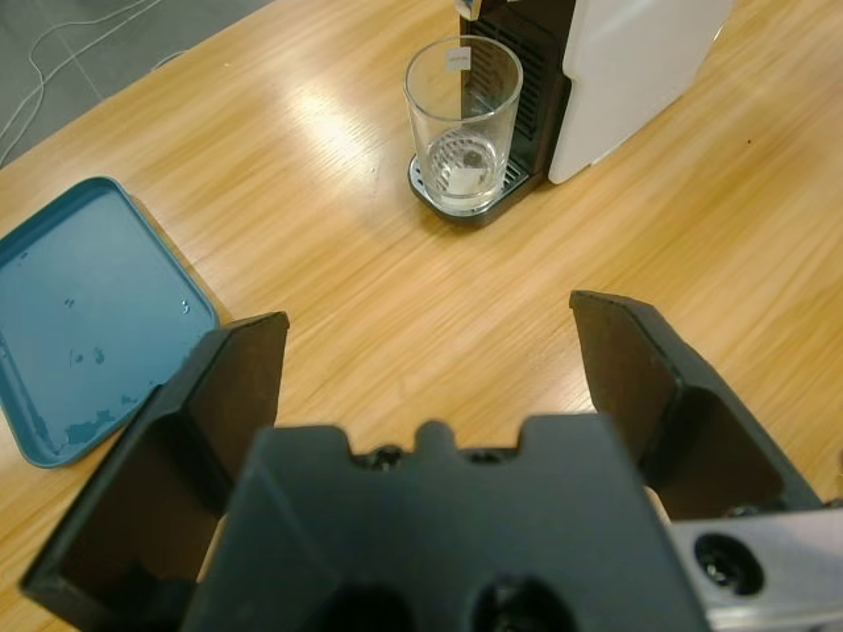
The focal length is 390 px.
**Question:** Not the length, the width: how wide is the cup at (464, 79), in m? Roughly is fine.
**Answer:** 0.07

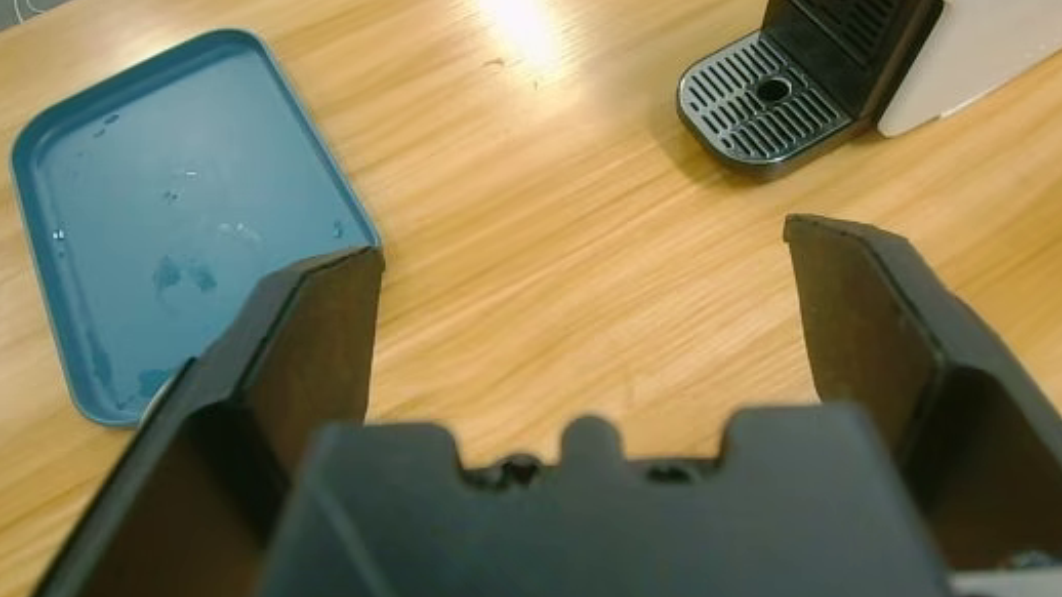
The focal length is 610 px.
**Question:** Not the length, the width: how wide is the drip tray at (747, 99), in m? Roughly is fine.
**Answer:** 0.08

